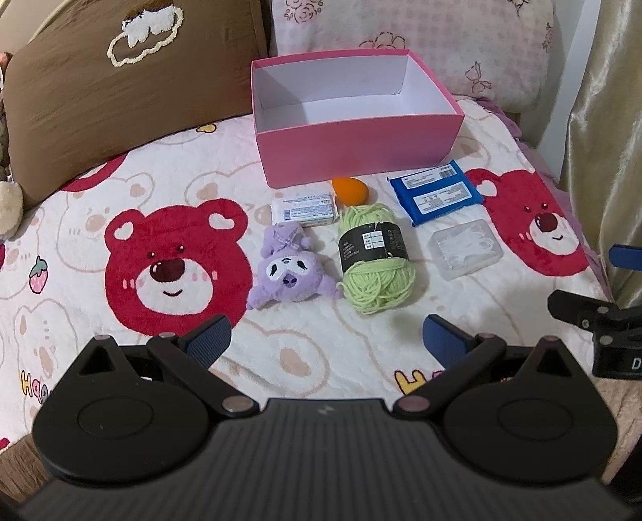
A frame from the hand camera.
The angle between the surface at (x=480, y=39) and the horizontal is 81°.
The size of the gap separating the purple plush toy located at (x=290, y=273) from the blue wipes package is 13.7 cm.
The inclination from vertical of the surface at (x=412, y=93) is 4°.
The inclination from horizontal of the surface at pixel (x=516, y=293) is 0°.
